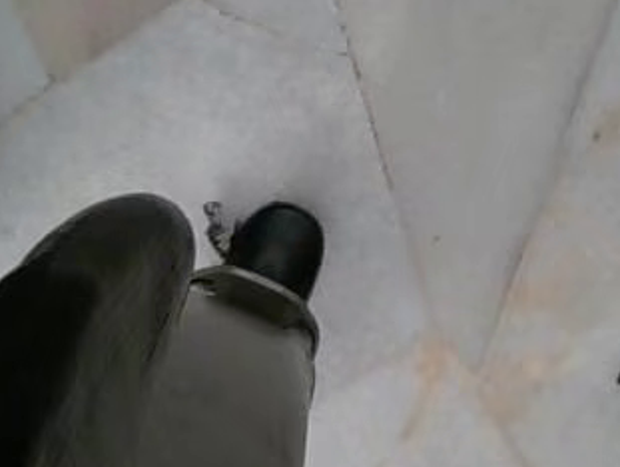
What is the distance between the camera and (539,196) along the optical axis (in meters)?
0.625

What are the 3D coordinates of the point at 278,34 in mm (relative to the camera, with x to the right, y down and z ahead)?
(-24, -148, 606)

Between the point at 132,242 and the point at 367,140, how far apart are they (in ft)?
1.775

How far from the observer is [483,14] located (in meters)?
0.601

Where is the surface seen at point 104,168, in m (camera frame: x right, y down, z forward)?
(-0.157, -0.050, 0.627)

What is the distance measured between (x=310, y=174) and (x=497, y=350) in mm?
206

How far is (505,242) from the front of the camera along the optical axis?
0.632m

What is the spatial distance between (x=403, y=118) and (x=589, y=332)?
22.7cm

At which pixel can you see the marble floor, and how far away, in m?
(491, 14), 0.601 m

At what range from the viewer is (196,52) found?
0.610 meters

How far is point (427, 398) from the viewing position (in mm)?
656

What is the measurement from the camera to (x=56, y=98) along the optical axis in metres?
0.619

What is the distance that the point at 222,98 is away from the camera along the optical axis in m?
0.615

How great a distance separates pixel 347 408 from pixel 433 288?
0.394 feet

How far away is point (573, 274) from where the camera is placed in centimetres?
63.6
